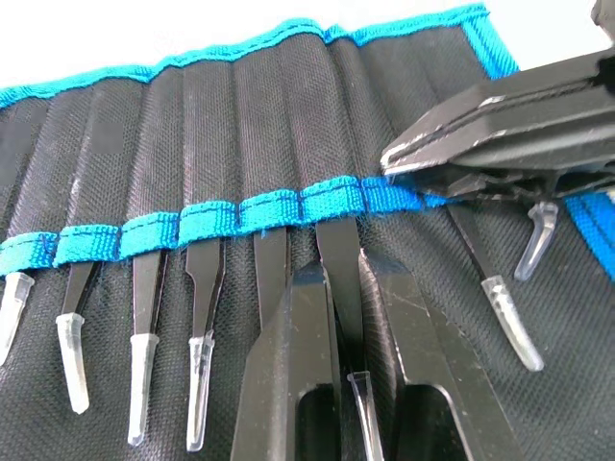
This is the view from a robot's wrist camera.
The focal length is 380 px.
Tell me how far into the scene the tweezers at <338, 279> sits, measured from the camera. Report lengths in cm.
9.6 cm
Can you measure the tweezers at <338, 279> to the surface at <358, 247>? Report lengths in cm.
1.1 cm
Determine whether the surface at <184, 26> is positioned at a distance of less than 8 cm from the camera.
No
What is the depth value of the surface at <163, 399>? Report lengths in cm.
8.9 cm
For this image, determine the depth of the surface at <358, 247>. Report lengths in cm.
10.1 cm
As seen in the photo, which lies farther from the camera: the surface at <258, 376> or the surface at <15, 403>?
The surface at <15, 403>
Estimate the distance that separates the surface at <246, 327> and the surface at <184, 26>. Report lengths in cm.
13.6 cm
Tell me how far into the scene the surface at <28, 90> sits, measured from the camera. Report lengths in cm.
14.6 cm
